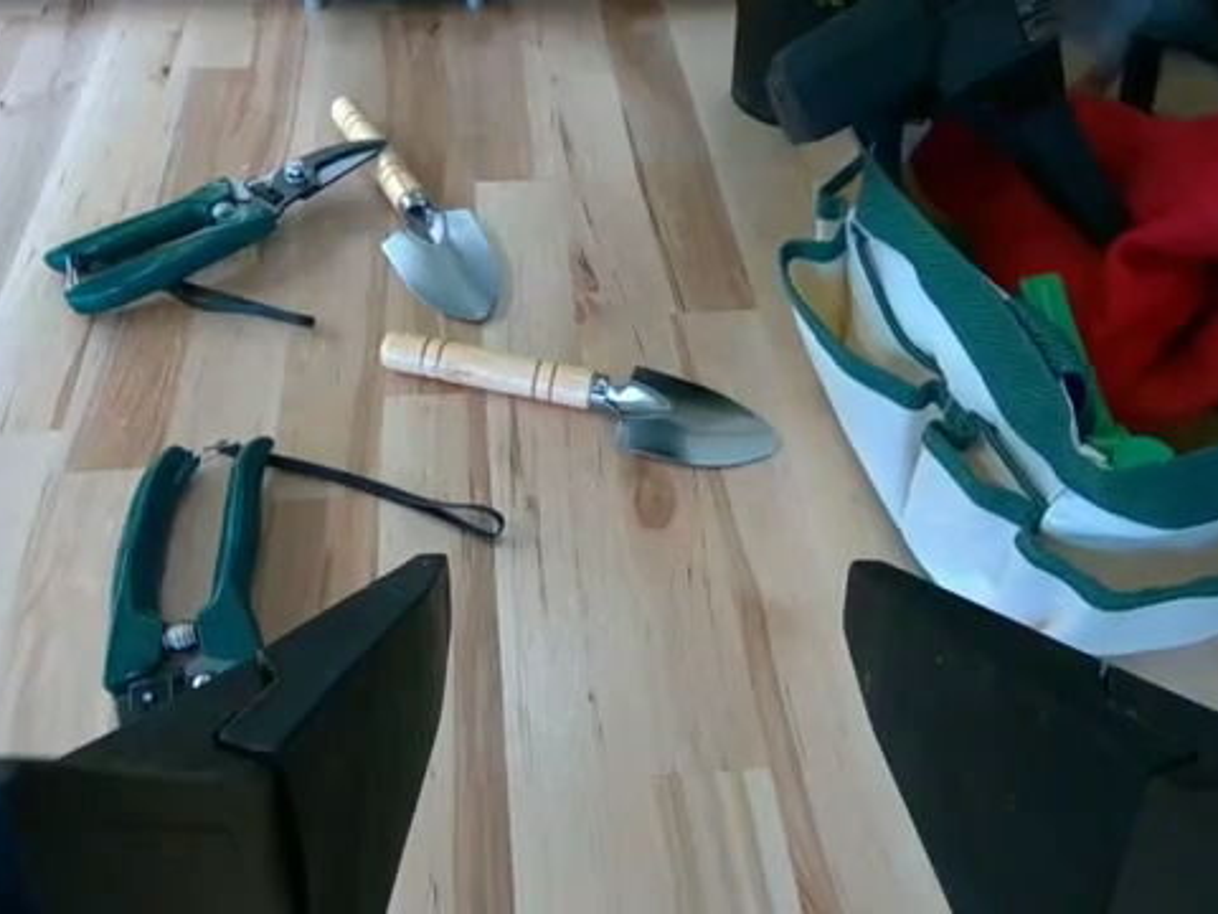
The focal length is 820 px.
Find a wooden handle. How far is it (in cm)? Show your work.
Location: (425, 356)
Opposite edges: (381, 348), (590, 390)
Apparent size = √((590 - 381)² + (390 - 348)²) = 213 px
Physical size ≈ 9.3 cm
Depth = focal length × physical size / apparent size = 820 × 9.3 / 213 = 35.8 cm
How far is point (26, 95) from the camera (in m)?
0.475
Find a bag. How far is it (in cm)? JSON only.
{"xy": [1135, 557], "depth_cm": 22.8}
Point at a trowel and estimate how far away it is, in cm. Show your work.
Location: (688, 427)
Opposite edges: (386, 338), (774, 448)
Apparent size = √((774 - 386)² + (448 - 338)²) = 403 px
Physical size ≈ 17.6 cm
Depth = focal length × physical size / apparent size = 820 × 17.6 / 403 = 35.8 cm
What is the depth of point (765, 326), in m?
0.397
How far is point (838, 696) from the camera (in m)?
0.294
